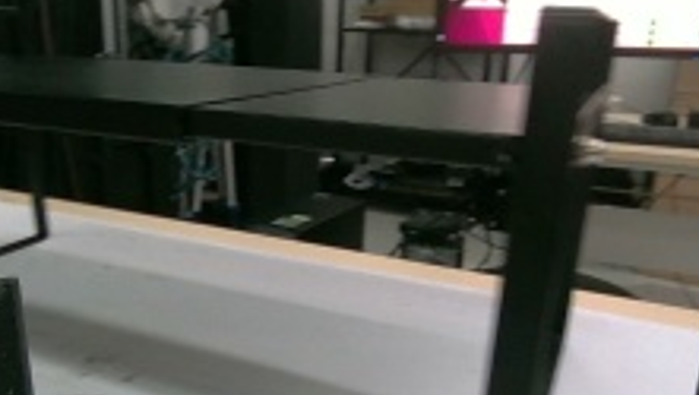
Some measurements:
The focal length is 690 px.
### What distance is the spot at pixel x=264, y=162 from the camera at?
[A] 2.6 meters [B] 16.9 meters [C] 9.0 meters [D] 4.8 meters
[A]

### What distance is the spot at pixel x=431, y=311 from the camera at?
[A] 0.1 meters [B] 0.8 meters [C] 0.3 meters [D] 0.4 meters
[D]

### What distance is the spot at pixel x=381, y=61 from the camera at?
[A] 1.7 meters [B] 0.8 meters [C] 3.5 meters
[C]

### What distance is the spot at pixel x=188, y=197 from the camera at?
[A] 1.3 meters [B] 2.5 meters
[B]

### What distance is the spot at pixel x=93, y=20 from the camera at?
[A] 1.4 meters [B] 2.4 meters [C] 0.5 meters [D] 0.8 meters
[B]

